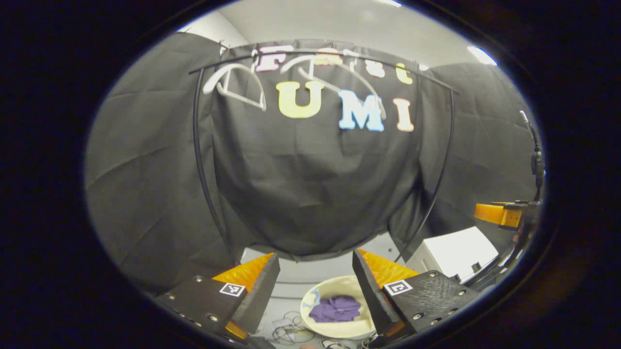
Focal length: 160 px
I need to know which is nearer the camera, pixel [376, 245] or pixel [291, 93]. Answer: Pixel [291, 93]
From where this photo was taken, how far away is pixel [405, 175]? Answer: 116.3 centimeters
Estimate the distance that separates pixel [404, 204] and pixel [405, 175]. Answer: 32.8 centimeters
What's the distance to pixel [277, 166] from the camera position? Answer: 96.6 centimeters
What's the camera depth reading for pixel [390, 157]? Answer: 105.3 centimeters
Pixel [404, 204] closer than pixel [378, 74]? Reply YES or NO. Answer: NO
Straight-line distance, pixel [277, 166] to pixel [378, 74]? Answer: 112.5 centimeters
